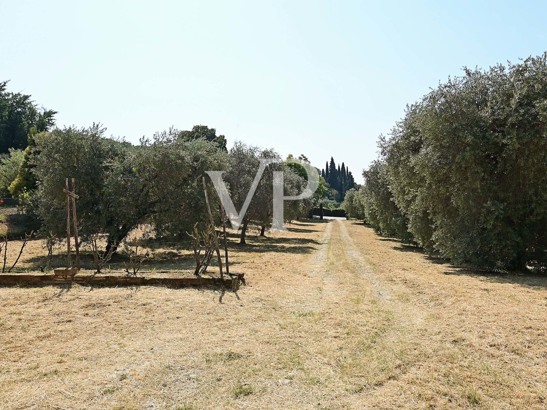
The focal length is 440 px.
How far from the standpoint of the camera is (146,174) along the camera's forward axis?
1750cm

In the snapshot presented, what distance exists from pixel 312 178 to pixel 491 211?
5050 centimetres

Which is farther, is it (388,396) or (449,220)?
(449,220)

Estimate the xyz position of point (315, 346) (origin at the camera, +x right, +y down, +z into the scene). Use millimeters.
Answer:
(621, 2112, 6578)

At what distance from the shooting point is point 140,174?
17.6 m

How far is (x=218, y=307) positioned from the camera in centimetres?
892

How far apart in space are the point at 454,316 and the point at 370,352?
3020mm

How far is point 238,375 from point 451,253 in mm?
13065

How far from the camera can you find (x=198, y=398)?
4752mm

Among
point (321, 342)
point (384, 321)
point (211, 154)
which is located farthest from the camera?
point (211, 154)

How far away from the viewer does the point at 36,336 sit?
6.77 metres

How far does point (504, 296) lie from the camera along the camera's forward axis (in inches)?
418

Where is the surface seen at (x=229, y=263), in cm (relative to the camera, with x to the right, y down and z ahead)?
(-167, 222, 1655)

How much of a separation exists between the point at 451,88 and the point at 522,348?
12.6 metres

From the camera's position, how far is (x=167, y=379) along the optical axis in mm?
5271

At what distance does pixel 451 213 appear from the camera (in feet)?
55.0

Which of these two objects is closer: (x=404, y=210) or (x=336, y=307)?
(x=336, y=307)

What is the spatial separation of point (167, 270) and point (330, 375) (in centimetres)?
938

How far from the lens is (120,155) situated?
720 inches

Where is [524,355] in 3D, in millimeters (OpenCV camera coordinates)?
(3460, 2085, 6181)

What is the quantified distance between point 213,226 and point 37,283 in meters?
4.46

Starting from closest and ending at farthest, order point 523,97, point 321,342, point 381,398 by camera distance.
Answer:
point 381,398
point 321,342
point 523,97
